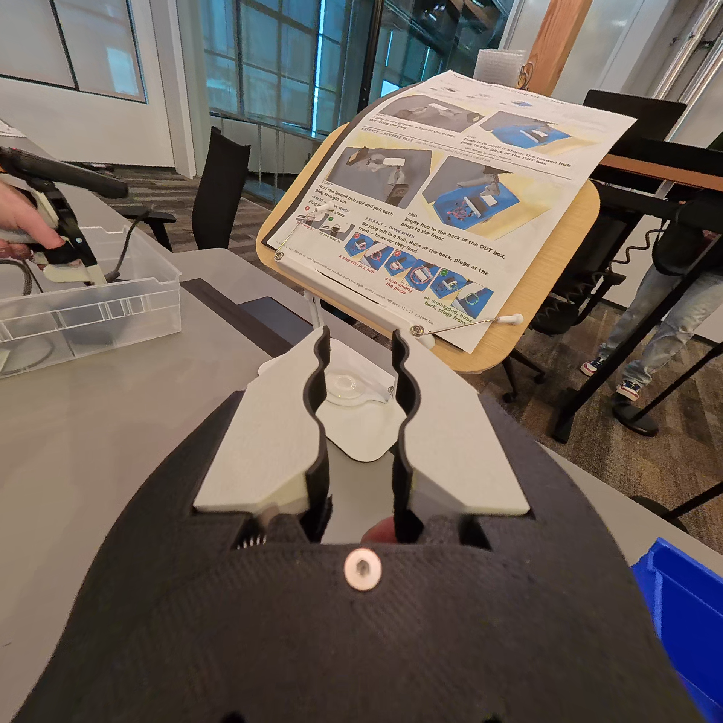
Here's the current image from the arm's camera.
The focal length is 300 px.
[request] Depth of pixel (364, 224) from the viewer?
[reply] 34.9 centimetres
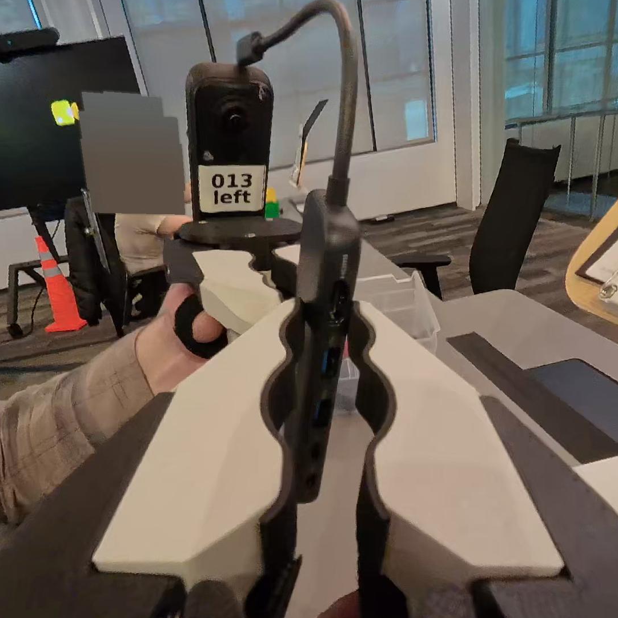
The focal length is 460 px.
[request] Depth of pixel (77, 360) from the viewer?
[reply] 300.5 centimetres
